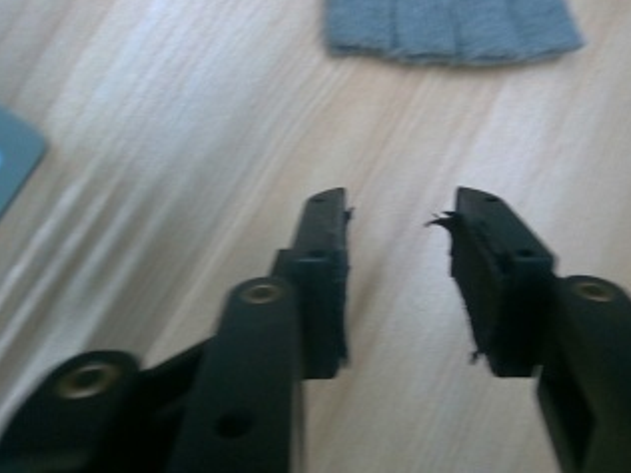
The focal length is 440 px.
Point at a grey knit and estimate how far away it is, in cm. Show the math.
Location: (472, 28)
Edge pixels: (326, 29), (576, 29)
Apparent size = 576 - 326 = 250 px
Actual size: about 9.0 cm
Depth = focal length * actual size / apparent size = 440 * 9.0 / 250 = 15.8 cm
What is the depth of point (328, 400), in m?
0.137
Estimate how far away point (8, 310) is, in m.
0.124
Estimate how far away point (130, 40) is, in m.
0.137
